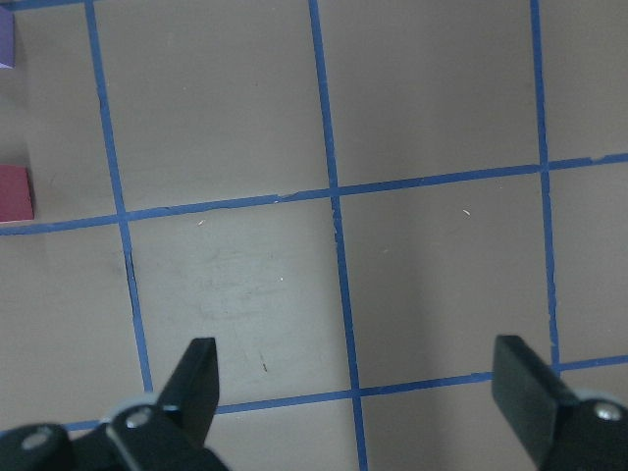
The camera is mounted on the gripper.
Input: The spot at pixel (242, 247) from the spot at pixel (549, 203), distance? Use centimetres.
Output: 35.4 centimetres
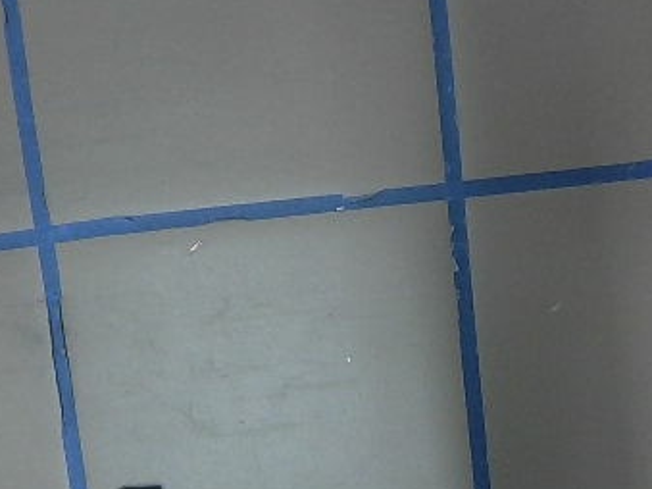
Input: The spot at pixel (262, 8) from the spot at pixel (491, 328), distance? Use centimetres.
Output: 22.4 centimetres
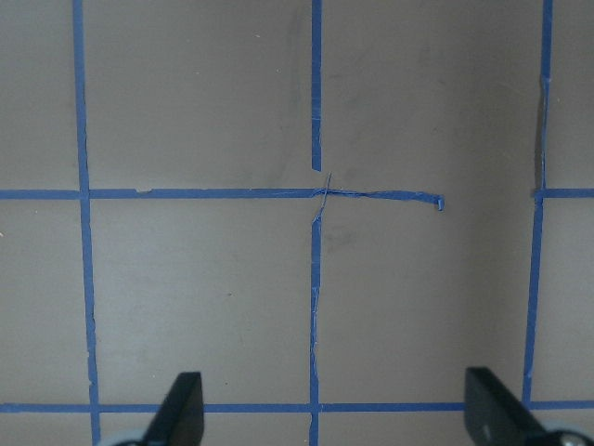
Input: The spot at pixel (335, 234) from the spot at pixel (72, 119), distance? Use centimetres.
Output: 29.9 centimetres
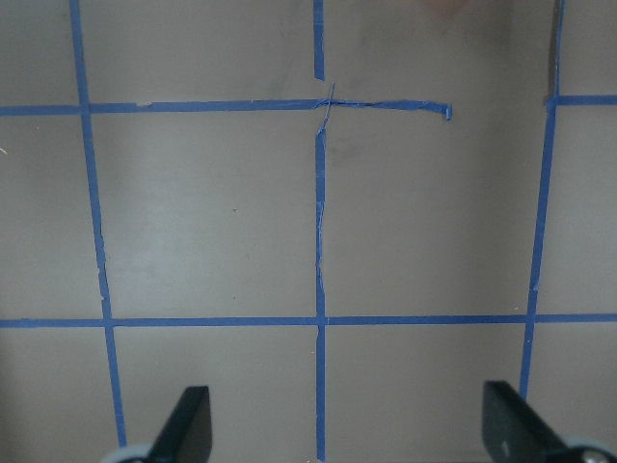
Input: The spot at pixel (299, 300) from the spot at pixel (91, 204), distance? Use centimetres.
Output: 25.1 centimetres
